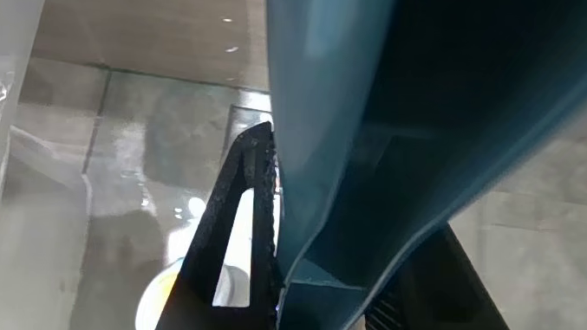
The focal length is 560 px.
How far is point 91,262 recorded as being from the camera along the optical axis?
0.638m

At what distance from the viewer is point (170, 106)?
71.6 cm

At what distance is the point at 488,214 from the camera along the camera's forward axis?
27.62 inches

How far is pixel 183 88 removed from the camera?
0.727 meters

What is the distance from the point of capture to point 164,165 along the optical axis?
688 mm

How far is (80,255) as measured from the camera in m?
0.637

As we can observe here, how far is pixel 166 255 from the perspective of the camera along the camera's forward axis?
0.655m

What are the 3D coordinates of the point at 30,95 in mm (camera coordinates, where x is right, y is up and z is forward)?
(-338, 89, 698)

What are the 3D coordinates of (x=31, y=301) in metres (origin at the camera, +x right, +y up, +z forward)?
(-0.265, -0.138, 0.545)

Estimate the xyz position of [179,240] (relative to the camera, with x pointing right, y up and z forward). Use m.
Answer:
(-0.138, -0.091, 0.662)

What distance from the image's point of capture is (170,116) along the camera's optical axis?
0.711 m

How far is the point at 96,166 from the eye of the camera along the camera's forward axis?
678 mm
